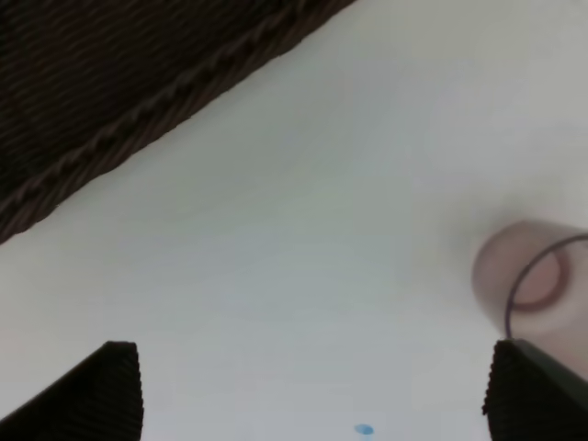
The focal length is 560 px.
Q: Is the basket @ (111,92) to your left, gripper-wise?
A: yes
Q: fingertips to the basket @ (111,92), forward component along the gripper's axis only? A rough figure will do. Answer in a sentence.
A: Along where the gripper points, the separation between its tips and the basket @ (111,92) is 223 mm.
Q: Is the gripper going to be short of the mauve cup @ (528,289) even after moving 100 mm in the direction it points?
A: yes
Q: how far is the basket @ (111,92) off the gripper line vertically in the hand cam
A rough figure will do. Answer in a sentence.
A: The up/down move of the end effector in its own frame that lines it up with the basket @ (111,92) is 19 mm up.
